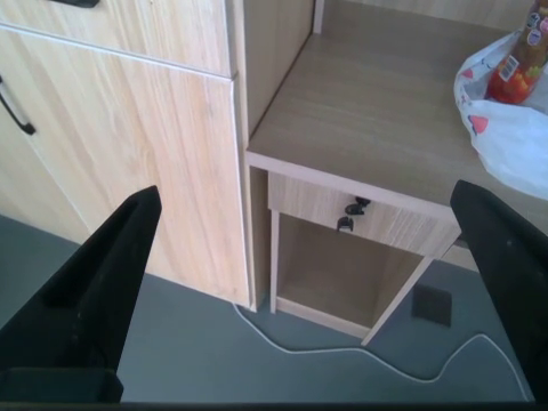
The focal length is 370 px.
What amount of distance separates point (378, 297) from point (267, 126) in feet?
2.074

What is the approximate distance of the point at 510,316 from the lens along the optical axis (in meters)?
0.098

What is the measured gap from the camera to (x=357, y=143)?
0.543 m

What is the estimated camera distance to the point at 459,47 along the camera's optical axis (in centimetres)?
68.9

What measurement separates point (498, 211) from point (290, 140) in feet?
1.463

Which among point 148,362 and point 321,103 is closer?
point 321,103

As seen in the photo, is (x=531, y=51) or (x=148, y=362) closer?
(x=531, y=51)

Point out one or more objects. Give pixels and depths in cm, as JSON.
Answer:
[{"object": "cabinet", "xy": [110, 126], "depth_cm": 59.1}]

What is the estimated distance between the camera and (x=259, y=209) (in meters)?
0.700

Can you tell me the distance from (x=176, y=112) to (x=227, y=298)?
0.615m

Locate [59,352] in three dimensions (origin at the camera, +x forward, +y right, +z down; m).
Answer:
(0.072, -0.041, 0.028)

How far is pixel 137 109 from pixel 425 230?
0.448 metres

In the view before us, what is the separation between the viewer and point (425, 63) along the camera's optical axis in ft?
2.163

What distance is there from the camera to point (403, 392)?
999 mm

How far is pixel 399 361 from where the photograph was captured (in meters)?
1.043

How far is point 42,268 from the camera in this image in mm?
1177

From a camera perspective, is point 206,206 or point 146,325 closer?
point 206,206

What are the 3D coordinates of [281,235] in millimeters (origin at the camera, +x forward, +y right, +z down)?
(761, 17, 63)
